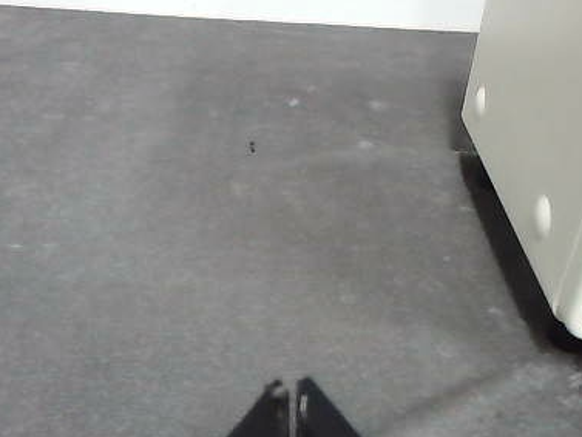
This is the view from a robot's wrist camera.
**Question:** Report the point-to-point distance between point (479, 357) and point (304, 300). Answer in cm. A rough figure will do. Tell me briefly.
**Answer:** approx 8 cm

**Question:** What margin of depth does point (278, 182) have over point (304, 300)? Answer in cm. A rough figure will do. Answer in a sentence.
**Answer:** I'd say 9 cm.

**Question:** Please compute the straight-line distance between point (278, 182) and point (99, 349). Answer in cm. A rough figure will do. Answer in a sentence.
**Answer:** They're about 17 cm apart.

